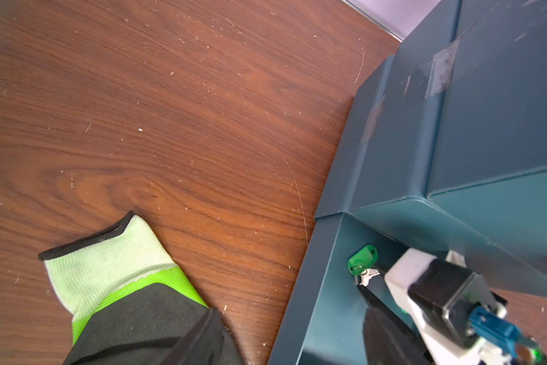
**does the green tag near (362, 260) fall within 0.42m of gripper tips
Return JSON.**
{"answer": true}

